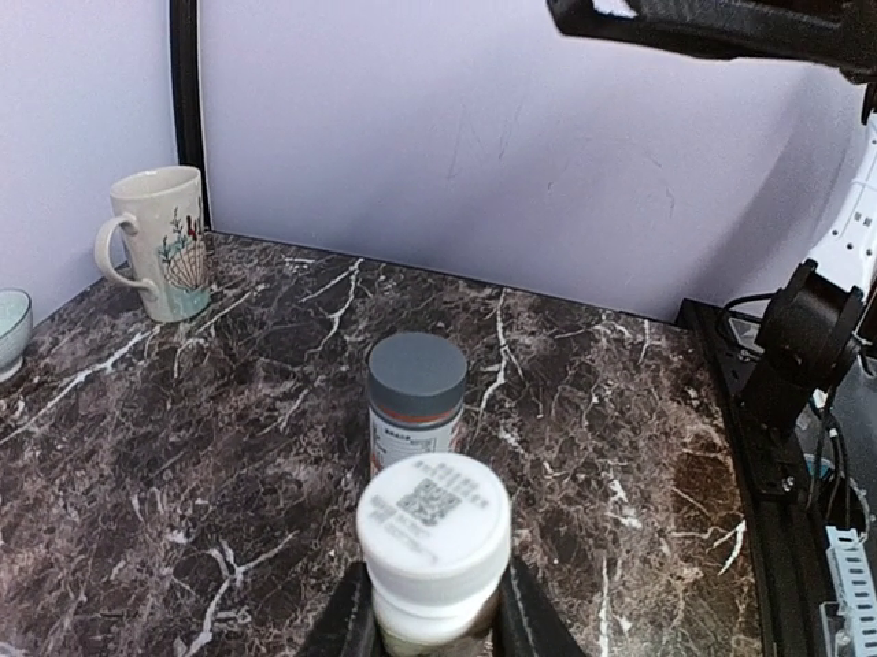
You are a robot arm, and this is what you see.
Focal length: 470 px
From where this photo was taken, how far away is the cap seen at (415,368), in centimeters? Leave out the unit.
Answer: 23.7
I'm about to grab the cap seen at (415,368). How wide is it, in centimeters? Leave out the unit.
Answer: 4.8
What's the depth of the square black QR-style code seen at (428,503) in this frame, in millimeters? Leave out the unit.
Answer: 74
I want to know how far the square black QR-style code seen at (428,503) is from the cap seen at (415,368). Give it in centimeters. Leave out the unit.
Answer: 16.4
